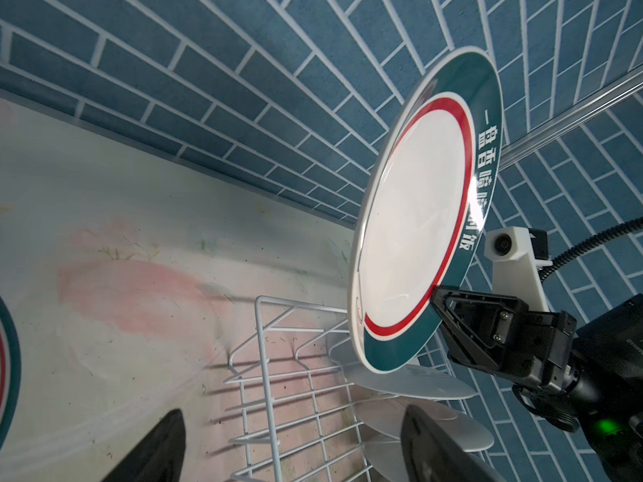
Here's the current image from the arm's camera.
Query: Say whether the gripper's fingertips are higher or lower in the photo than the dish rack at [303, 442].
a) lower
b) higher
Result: b)
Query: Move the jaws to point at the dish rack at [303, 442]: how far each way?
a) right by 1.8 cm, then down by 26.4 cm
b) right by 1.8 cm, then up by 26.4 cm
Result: a)
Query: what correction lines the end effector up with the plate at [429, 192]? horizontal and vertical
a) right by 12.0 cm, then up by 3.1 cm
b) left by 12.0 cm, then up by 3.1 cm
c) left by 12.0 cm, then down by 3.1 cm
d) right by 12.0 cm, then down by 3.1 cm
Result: a)
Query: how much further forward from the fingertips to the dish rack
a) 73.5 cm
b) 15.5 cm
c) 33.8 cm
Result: b)
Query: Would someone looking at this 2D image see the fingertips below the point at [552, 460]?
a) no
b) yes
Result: a)
